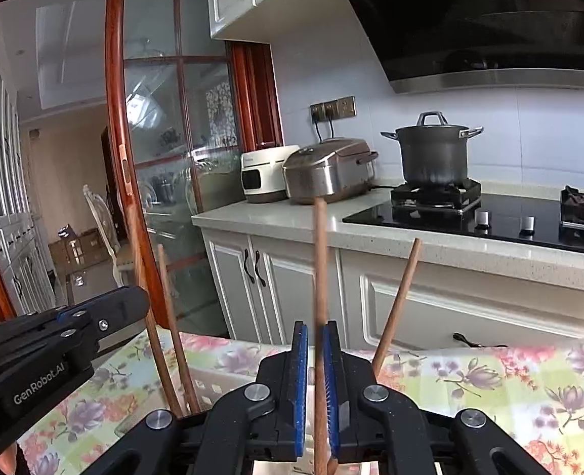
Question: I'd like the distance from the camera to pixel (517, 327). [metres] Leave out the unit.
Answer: 0.46

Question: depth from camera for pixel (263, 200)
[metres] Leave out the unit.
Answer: 1.29

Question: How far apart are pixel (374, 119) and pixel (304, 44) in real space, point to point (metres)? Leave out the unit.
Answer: 0.55

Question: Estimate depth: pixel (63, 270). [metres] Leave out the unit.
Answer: 4.07

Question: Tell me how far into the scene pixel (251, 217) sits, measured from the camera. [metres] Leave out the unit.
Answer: 1.07

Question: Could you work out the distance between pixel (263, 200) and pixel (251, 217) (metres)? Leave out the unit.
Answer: 0.23

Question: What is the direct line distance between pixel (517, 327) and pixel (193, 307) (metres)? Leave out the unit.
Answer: 1.45

